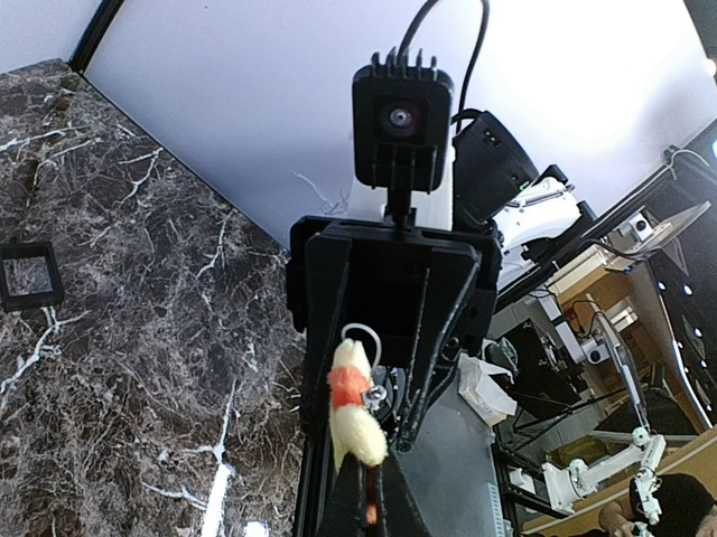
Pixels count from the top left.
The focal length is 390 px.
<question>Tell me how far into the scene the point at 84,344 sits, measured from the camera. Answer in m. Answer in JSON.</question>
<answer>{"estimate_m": 0.321}</answer>
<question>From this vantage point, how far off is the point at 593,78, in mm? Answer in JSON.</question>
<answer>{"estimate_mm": 558}</answer>
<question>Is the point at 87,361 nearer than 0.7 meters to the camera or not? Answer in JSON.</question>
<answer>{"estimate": true}</answer>
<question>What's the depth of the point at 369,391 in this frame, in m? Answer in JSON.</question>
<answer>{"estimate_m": 0.098}</answer>
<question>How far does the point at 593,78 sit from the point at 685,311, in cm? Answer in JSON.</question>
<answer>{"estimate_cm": 540.8}</answer>
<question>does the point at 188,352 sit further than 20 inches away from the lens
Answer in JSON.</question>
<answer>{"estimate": false}</answer>
